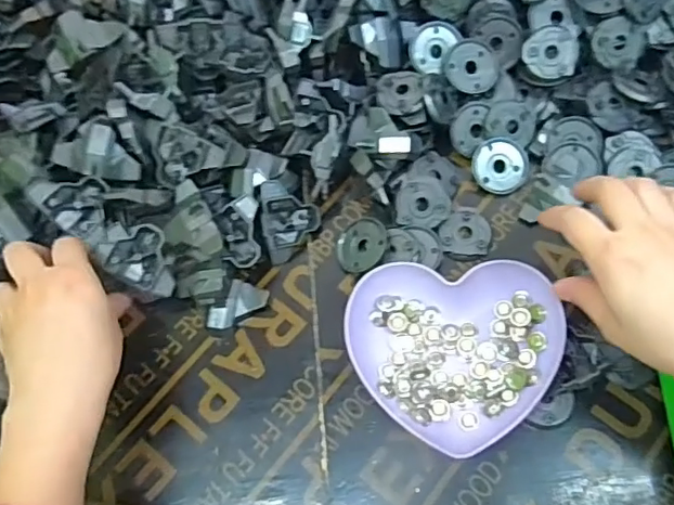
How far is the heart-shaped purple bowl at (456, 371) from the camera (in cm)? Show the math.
Opposite edges: (344, 342), (566, 342)
Real size ≈ 15.7 cm
Size in pixels = 566 − 344 = 222 px
Focal length ≈ 610 px
Depth = focal length × real size / size in pixels = 610 × 15.7 / 222 = 43.1 cm
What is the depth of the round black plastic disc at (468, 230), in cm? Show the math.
Opposite edges: (437, 233), (492, 233)
Real size ≈ 4.3 cm
Size in pixels = 492 − 437 = 55 px
Depth = focal length × real size / size in pixels = 610 × 4.3 / 55 = 47.7 cm
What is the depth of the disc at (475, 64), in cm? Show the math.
Opposite edges: (471, 39), (472, 96)
Real size ≈ 4.6 cm
Size in pixels = √((472 − 471)² + (96 − 39)²) = 57 px
Depth = focal length × real size / size in pixels = 610 × 4.6 / 57 = 49.2 cm
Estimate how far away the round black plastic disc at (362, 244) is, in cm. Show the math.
Opposite edges: (359, 219), (359, 277)
Real size ≈ 4.5 cm
Size in pixels = 277 − 219 = 58 px
Depth = focal length × real size / size in pixels = 610 × 4.5 / 58 = 47.3 cm
